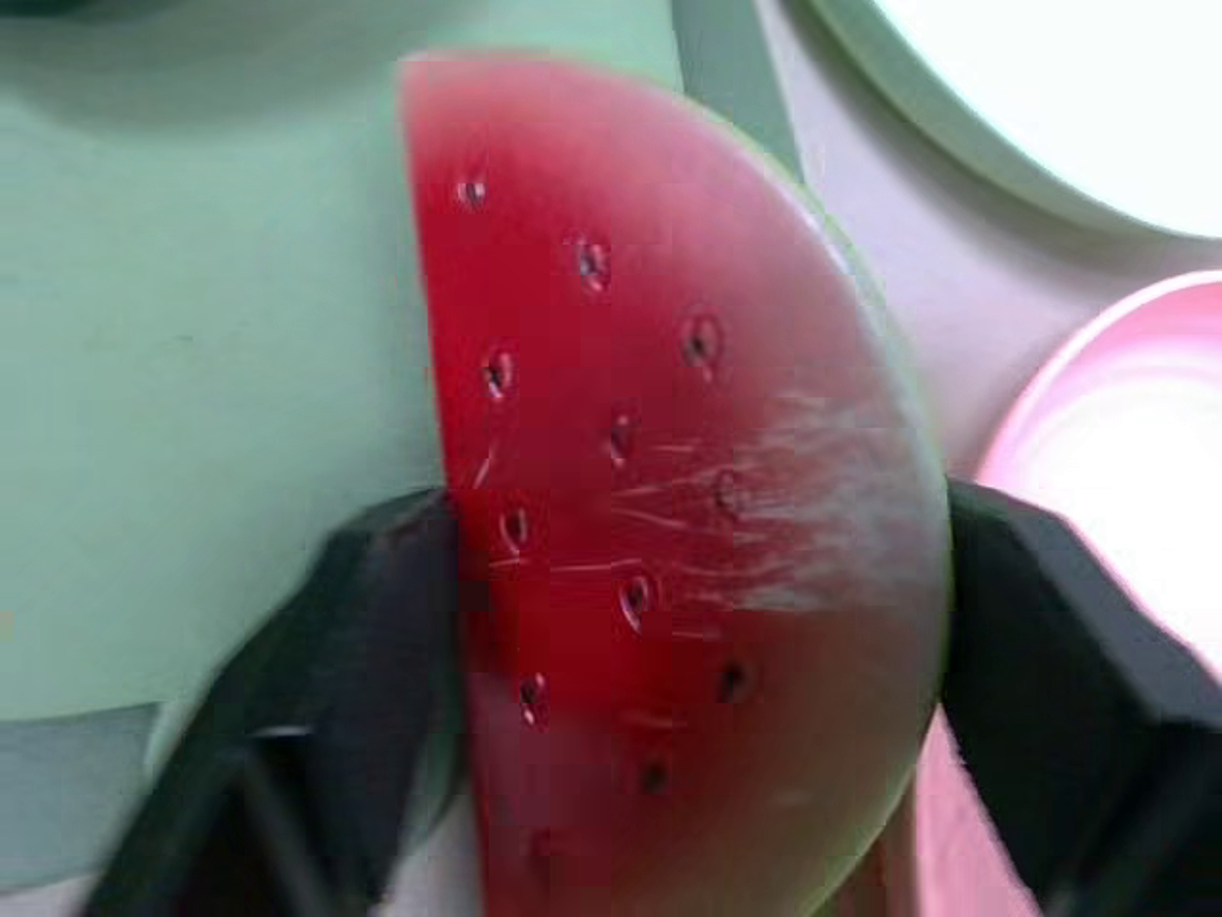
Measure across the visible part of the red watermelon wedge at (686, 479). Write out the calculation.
Physical size ≈ 5.7 cm
Edges: (454, 504), (935, 454)
Size in pixels = √((935 - 454)² + (504 - 454)²) = 484 px
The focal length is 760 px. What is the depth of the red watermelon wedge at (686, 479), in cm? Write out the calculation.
Distance from the camera = focal length × physical size / size in pixels = 760 × 5.7 / 484 = 9.0 cm
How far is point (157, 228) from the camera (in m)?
0.10
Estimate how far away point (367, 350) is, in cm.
10.9
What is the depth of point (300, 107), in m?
0.11
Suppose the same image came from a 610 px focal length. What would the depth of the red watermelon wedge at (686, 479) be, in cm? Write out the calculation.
Distance from the camera = focal length × physical size / size in pixels = 610 × 5.7 / 484 = 7.2 cm
